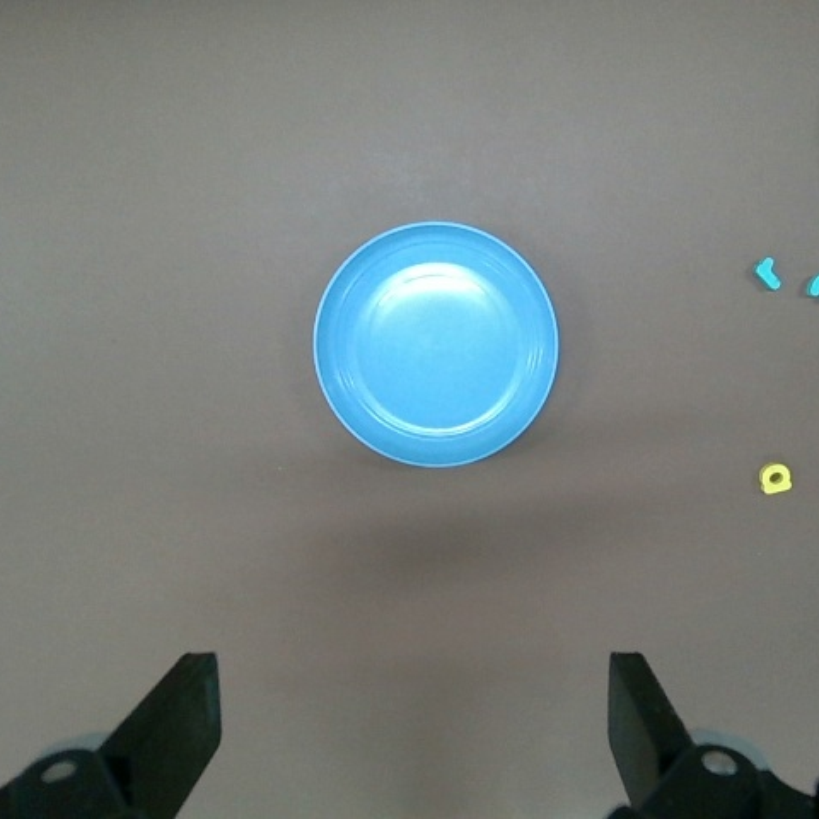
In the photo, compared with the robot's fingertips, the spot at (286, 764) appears lower.
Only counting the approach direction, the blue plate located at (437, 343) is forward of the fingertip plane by 398 millimetres.
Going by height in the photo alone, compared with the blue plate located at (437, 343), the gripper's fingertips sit lower.
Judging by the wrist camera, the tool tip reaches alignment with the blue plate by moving up.
